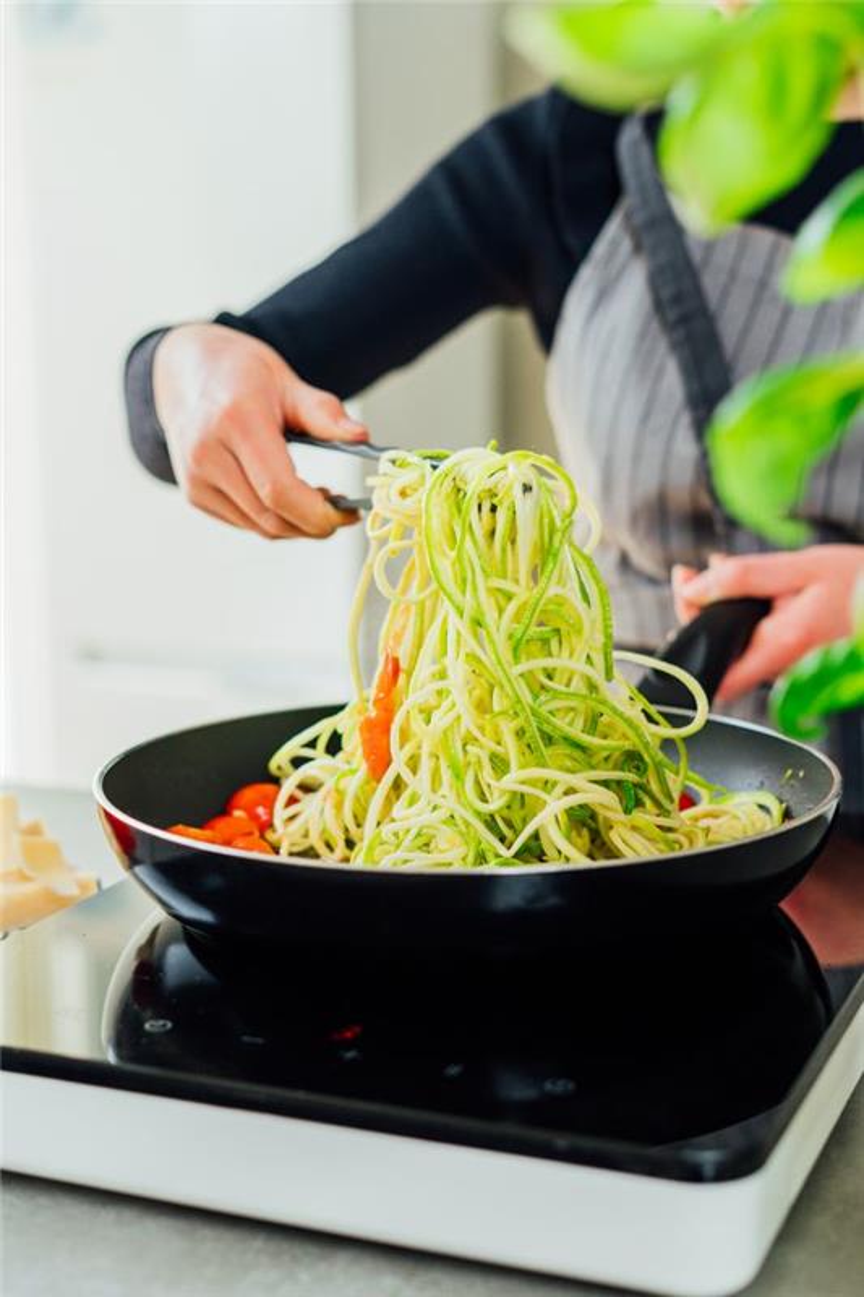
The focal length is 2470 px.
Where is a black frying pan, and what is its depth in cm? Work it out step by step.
Position in the image: (440, 892)
Edge pixels: (122, 860), (829, 821)
Size in the image = sqrt((829 - 122)^2 + (860 - 821)^2) = 708 px
True size ≈ 24.9 cm
Depth = focal length * true size / size in the image = 2470 * 24.9 / 708 = 86.9 cm
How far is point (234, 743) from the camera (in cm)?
108.7
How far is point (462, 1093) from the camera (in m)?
0.818
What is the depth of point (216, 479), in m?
1.159
